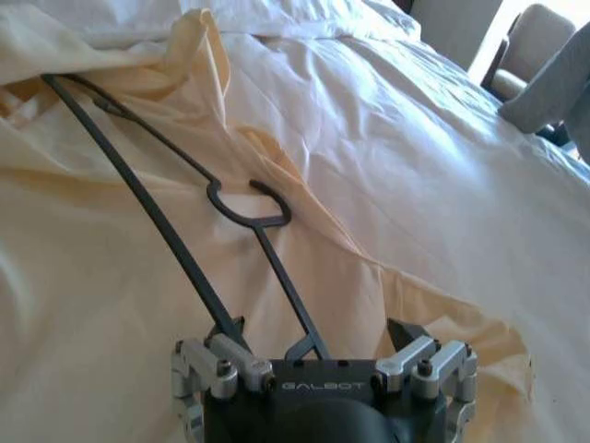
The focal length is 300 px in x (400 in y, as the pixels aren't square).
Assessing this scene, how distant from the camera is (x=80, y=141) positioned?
0.873ft

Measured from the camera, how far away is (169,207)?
0.857 ft

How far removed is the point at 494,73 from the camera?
2399 millimetres

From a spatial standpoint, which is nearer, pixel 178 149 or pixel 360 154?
pixel 178 149

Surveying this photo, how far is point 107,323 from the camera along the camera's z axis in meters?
0.197

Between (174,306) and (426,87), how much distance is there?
77.3cm

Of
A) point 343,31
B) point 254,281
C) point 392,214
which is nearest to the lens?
point 254,281

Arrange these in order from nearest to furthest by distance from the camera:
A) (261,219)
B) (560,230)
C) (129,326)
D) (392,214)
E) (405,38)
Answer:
(129,326) → (261,219) → (392,214) → (560,230) → (405,38)

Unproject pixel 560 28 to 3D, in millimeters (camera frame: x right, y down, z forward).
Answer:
(2233, -1268, 2536)

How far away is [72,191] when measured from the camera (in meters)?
0.239

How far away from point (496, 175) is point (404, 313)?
0.452 m

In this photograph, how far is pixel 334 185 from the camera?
380 mm

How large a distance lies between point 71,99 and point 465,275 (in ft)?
1.429

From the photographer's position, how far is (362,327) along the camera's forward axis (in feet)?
0.793

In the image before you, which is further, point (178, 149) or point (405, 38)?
point (405, 38)

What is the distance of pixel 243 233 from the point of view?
0.277 metres

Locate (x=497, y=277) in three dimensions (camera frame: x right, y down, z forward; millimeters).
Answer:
(247, 47, 369)

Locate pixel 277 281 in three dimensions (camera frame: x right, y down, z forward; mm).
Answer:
(-18, 35, 258)

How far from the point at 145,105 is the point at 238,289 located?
0.701 ft

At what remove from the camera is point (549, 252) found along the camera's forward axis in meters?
0.452

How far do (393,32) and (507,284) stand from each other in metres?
0.824

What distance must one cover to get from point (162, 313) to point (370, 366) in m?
0.148

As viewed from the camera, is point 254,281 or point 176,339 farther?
point 254,281
